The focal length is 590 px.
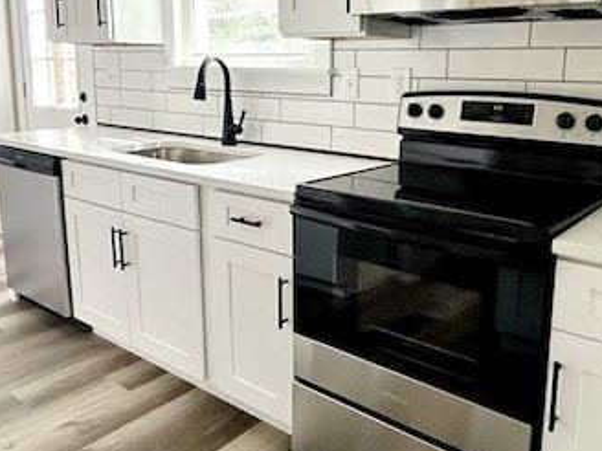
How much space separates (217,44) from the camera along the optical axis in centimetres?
295

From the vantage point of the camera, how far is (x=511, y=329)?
1.38 m

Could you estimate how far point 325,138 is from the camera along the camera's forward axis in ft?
8.09

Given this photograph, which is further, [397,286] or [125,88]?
[125,88]

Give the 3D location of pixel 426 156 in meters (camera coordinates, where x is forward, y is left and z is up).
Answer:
(2.05, -0.45, 0.25)

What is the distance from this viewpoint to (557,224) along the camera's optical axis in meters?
1.30

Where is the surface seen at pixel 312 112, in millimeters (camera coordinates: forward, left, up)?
(2494, -55, 488)

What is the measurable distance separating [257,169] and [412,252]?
84cm

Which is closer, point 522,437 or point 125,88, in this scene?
point 522,437

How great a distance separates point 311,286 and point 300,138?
0.96m

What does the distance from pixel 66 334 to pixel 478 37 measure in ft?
7.65

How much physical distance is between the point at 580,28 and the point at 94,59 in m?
2.86

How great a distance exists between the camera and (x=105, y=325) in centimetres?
277

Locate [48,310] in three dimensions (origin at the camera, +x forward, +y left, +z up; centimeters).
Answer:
(320, 128, -42)

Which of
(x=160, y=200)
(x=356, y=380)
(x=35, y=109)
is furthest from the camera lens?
(x=35, y=109)

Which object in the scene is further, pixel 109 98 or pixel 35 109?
pixel 35 109

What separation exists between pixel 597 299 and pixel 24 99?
429 cm

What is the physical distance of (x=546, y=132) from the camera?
174cm

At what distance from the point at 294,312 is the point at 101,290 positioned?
1215mm

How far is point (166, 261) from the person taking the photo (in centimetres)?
234

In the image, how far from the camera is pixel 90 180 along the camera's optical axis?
8.59 ft

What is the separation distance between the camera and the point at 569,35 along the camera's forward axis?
1.74m

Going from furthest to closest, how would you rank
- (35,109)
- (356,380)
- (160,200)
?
(35,109)
(160,200)
(356,380)
